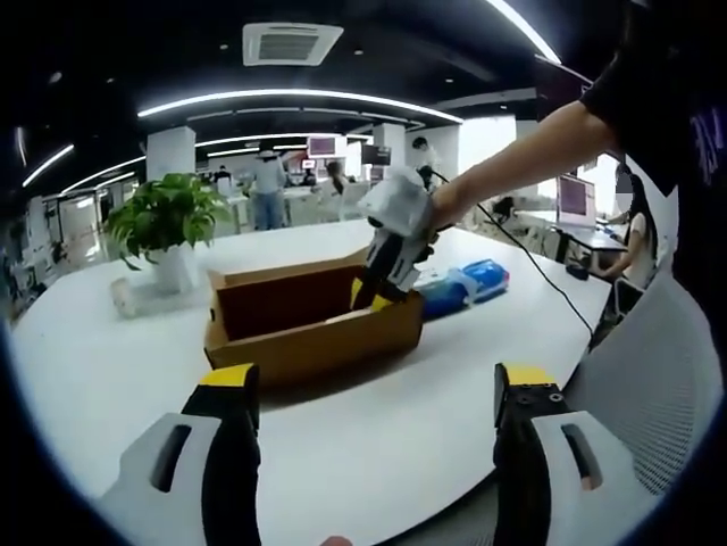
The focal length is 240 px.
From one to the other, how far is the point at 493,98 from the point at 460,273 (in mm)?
4988

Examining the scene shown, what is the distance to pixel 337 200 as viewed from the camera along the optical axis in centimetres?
287.4

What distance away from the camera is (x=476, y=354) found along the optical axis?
0.332m

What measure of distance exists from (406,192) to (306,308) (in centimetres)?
26.6

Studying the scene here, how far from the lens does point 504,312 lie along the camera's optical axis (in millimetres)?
440

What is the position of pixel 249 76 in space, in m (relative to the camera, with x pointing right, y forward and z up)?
(-2.009, 2.602, 3.000)

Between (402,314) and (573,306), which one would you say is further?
(573,306)

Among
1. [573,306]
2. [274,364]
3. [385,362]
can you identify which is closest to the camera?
[274,364]

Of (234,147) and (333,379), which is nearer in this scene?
(333,379)

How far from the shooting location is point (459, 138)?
5348 millimetres

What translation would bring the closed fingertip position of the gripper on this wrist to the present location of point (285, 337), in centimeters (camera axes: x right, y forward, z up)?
(-9.5, 12.0, -3.0)

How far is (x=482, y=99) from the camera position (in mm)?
3744

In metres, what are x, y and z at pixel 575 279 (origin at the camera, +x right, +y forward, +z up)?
(0.649, 0.575, -0.051)

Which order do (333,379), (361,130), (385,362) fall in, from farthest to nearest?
(361,130) → (385,362) → (333,379)

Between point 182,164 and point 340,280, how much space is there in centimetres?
567.1

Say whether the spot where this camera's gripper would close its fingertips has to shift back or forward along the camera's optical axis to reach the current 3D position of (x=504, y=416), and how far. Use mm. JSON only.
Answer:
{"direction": "back", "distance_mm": 59}

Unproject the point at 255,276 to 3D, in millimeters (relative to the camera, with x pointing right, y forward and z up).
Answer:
(-265, 490, -30)

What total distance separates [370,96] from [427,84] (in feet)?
3.852

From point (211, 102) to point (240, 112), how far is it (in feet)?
2.640

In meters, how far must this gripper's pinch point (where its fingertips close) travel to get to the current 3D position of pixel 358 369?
0.211

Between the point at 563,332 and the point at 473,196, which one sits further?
the point at 563,332

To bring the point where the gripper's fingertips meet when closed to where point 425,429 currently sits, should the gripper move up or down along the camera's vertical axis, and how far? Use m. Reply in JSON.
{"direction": "down", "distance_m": 0.134}

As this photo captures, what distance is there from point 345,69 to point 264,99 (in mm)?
1941

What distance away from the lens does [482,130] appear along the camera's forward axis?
15.641 feet

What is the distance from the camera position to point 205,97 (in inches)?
99.65

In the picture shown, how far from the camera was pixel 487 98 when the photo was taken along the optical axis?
363.4 cm

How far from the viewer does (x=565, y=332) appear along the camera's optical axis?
13.75 inches
